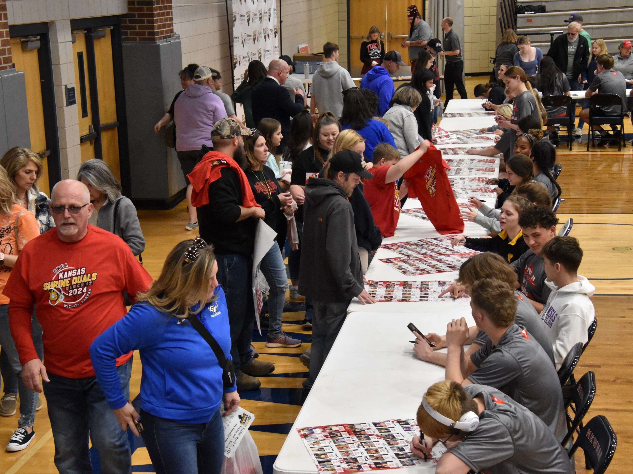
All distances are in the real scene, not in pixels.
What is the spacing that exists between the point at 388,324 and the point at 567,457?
1349mm

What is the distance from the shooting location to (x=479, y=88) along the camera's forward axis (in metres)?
12.3

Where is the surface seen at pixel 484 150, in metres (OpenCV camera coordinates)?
(1.82, -0.93, 7.65)

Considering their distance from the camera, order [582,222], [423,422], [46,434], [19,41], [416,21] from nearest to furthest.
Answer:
[423,422], [46,434], [19,41], [582,222], [416,21]

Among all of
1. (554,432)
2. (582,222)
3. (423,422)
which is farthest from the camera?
(582,222)

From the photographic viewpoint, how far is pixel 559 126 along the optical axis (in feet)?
43.6

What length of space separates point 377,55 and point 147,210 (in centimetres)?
685

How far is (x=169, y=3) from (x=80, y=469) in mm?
6924

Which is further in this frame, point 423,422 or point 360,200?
point 360,200

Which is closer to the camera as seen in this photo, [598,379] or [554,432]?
[554,432]

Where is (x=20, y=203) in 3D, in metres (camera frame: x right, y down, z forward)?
(-1.73, -0.19, 4.09)

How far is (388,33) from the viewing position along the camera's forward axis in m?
18.9

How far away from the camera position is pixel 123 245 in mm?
3085

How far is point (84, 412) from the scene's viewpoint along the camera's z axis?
3.06 metres

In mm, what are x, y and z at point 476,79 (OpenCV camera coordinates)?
(4681, -4637, 20696)

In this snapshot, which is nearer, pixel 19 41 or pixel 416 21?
pixel 19 41

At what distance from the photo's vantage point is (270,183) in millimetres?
4695

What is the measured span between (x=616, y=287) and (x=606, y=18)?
42.5ft

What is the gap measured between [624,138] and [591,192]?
126 inches

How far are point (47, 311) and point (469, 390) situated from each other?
1761mm

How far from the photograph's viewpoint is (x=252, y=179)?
4612mm

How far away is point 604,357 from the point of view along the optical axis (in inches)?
199

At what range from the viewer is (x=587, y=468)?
3.00 m
